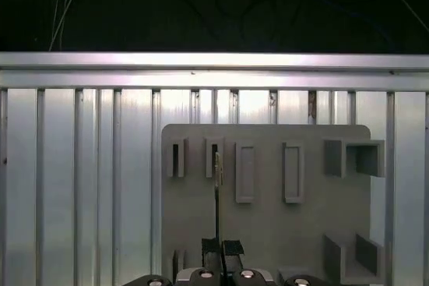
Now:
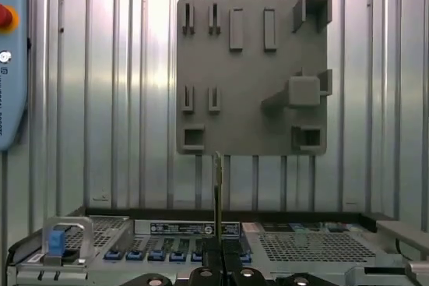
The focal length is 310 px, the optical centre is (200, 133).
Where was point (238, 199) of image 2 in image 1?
out of view
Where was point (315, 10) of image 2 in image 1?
[356, 147]
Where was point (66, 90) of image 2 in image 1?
[10, 245]
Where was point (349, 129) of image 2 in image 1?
out of view
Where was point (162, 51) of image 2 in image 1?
[141, 195]
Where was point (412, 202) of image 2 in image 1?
out of view
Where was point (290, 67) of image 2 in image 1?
[318, 223]
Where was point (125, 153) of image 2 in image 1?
out of view
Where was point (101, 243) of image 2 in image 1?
out of view
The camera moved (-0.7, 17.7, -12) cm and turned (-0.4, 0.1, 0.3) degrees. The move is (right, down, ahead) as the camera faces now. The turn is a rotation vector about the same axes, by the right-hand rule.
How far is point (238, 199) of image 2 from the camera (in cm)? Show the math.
Match in image 1: out of view, so can't triangulate
Estimated depth ≈ 43.2 cm
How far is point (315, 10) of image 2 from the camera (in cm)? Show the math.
Match in image 1: (356, 147)
Lens distortion: small
With the camera's turn undone = (356, 147) rotated by (0.4, -0.1, -0.3) degrees = (355, 144)
Parallax in y = 144 - 10 = 134 px
Pixels from centre = 144 - 133 = 11 px
Depth = (focal length * move down - pixels from centre * move ahead) / parallax = (310 * 17.7 - 11 * (-12)) / 134 = (5487 - (-132)) / 134 = 5619 / 134 = 41.9 cm
